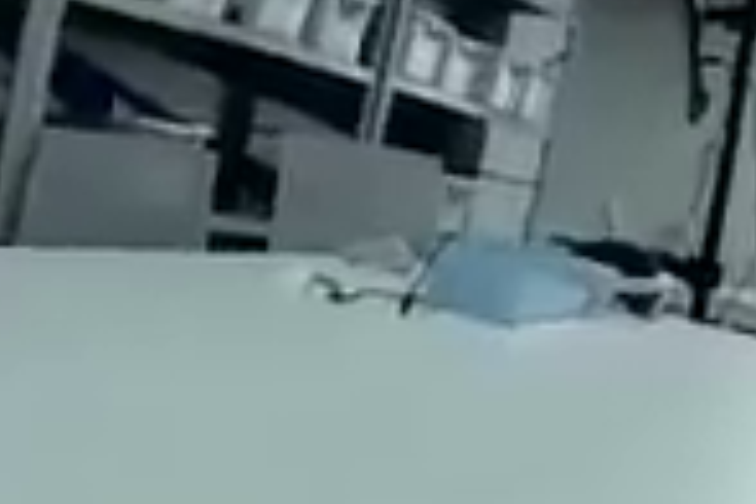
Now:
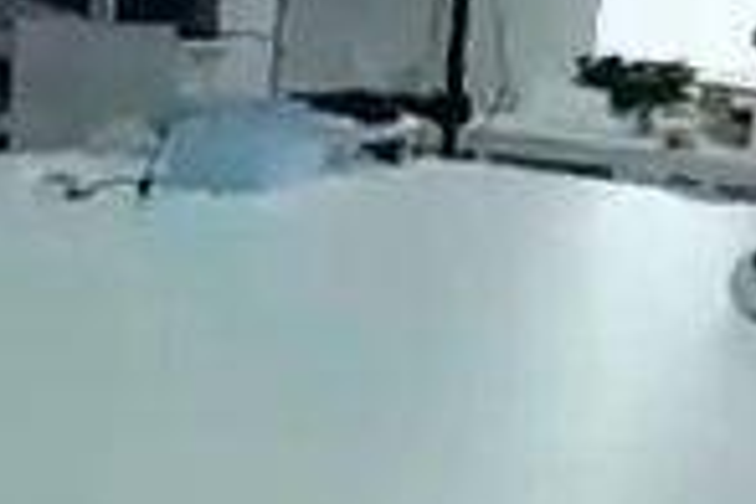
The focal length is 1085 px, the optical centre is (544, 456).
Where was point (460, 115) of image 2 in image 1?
[711, 281]
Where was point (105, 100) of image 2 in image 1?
[366, 218]
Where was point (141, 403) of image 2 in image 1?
[401, 485]
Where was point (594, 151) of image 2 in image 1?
out of view
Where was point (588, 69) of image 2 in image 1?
out of view
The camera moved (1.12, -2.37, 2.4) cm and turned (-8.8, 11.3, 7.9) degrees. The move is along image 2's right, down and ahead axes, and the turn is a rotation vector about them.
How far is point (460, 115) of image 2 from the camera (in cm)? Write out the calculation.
Same point in image 1: (711, 281)
Lens distortion: too large to triangulate
Depth by eye ≈ 203.6 cm
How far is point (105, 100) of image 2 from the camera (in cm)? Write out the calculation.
Same point in image 1: (366, 218)
Lens distortion: too large to triangulate
Depth by eye ≈ 248.8 cm
